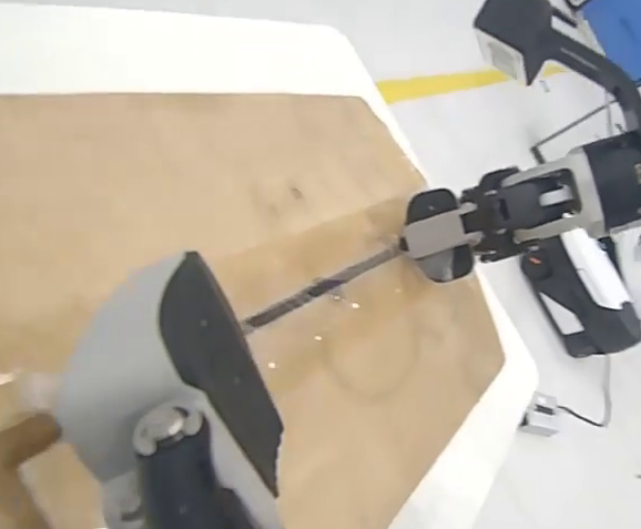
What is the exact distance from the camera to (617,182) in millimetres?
255

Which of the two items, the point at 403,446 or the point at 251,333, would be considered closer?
the point at 251,333

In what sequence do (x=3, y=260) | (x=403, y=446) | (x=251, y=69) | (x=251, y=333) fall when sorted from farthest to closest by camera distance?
(x=251, y=69) > (x=403, y=446) > (x=251, y=333) > (x=3, y=260)

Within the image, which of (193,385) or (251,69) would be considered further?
(251,69)

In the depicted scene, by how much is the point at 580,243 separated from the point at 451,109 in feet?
2.94

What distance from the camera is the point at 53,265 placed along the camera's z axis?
8.28 inches

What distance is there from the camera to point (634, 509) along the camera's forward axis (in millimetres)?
2061

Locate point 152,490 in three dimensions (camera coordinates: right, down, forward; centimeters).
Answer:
(-2.3, 3.2, 8.2)

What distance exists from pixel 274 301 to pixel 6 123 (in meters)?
0.12

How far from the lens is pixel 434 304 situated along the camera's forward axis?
344mm

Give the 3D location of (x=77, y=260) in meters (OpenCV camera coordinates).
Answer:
(-0.084, -0.002, 0.216)

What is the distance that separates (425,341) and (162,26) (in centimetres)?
38.8

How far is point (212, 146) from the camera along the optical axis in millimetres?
287

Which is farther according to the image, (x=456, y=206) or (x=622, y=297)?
(x=622, y=297)

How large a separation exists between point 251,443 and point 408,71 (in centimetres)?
240.8

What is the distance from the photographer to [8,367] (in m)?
0.18

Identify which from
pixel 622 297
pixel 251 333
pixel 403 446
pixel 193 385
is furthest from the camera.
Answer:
pixel 622 297

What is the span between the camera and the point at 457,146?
235.5cm

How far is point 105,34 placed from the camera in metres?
0.48

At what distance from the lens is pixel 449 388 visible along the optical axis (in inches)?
13.01

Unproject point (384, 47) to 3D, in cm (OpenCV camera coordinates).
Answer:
(25.7, -92.0, 224.6)

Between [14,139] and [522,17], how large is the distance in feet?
0.76

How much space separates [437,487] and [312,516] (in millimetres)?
333
